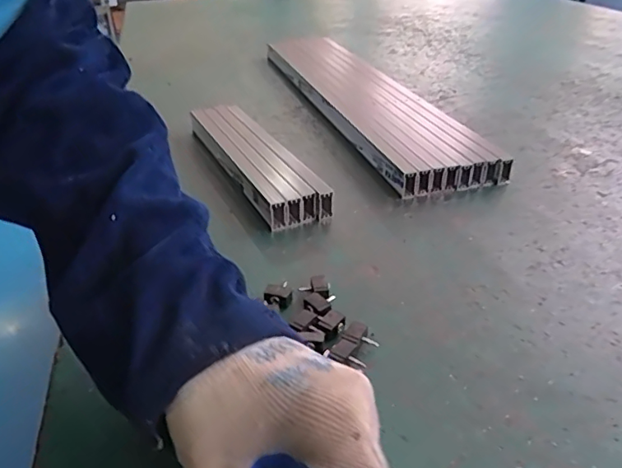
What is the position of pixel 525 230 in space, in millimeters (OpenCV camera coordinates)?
(194, -3, 468)

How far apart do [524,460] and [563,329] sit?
0.12 metres

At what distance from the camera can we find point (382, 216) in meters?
0.50

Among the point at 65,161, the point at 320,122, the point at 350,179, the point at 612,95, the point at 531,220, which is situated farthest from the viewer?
the point at 612,95

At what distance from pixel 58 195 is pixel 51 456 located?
0.478 feet

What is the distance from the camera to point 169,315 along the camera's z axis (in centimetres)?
21.1

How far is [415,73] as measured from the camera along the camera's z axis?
901 millimetres

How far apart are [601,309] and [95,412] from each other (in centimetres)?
35.2

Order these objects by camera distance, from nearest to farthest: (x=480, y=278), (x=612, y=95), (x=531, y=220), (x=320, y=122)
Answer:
(x=480, y=278) → (x=531, y=220) → (x=320, y=122) → (x=612, y=95)

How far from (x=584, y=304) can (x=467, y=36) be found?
0.87 meters

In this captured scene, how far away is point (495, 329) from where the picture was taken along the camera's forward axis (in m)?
0.36

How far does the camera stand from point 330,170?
0.59 m

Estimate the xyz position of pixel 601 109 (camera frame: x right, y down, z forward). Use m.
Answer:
(0.413, -0.177, 0.734)

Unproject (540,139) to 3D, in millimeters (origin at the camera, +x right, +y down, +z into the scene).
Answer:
(285, -117, 642)

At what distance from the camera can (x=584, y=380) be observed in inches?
12.60

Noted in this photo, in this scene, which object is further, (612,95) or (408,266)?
(612,95)

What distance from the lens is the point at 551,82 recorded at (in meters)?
0.85

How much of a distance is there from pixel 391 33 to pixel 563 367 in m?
0.96

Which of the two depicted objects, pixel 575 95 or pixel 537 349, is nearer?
pixel 537 349

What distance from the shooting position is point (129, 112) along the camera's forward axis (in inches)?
10.82

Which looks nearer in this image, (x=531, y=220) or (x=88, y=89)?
(x=88, y=89)

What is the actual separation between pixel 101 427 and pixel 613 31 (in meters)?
1.30

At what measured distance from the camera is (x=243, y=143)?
0.57 meters
